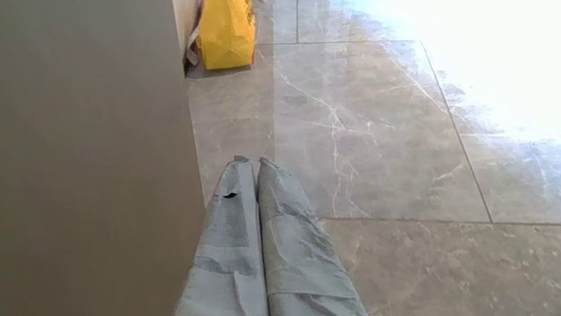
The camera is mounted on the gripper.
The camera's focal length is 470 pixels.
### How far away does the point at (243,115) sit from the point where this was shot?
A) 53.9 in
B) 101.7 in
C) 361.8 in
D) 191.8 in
A) 53.9 in

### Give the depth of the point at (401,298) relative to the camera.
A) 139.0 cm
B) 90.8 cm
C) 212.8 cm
B) 90.8 cm

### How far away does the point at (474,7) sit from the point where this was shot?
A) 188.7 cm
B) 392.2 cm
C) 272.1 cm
A) 188.7 cm

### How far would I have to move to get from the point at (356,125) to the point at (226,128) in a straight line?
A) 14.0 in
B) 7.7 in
A) 14.0 in

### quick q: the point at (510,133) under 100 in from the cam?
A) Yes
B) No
A) Yes

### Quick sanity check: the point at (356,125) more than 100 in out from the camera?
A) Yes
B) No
B) No

